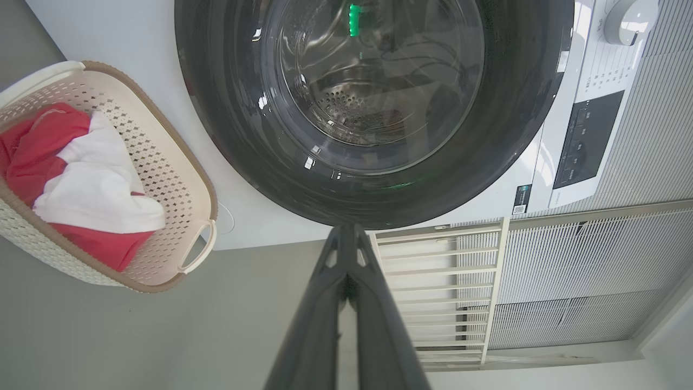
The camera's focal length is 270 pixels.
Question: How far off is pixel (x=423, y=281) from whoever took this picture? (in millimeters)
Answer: The depth is 2070 millimeters.

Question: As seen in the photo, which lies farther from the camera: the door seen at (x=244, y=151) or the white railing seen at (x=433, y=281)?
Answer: Probably the white railing.

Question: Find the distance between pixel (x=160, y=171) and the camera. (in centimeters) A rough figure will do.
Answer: The camera is 48 centimeters from pixel (x=160, y=171).

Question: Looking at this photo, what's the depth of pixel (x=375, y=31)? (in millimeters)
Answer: That's 377 millimeters.

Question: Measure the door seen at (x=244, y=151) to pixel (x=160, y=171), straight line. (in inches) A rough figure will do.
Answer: Around 8 inches, point to point.

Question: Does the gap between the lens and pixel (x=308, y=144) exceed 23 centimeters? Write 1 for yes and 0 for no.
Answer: 1

